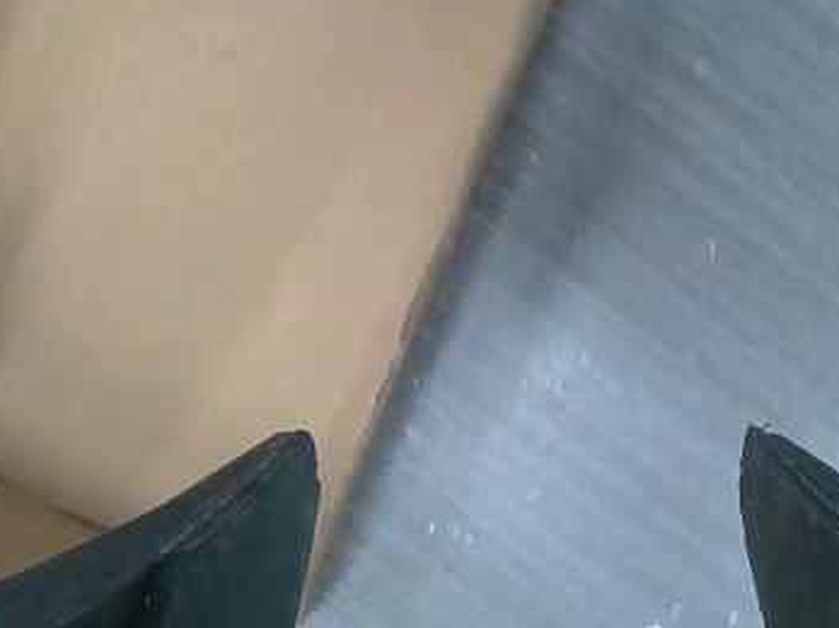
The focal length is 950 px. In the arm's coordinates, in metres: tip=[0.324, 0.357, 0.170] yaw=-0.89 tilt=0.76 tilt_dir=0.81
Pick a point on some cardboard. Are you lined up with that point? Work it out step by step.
Cardboard: at (155, 25)
Where the gripper would land if it went straight down: (588, 328)
Offset right in the picture ≈ -0.140 m
Offset up in the picture ≈ 0.096 m
Picture right, in the arm's axes = (cos(yaw), sin(yaw)) = (cos(-0.89), sin(-0.89)) = (0.629, -0.777)
Picture up, in the arm's axes = (-sin(yaw), cos(yaw)) = (0.777, 0.629)
Move = offset right · picture right + offset up · picture up = -0.140 · (0.629, -0.777) + 0.096 · (0.777, 0.629) = (-0.013, 0.169) m
Target = tip + move = (0.324, 0.357) + (-0.013, 0.169) = (0.311, 0.526) m
Length of the move = √((-0.013)² + 0.169²) = 0.169 m
Lined up (within 0.02 m)? 0.169 ≥ 0.02, so no
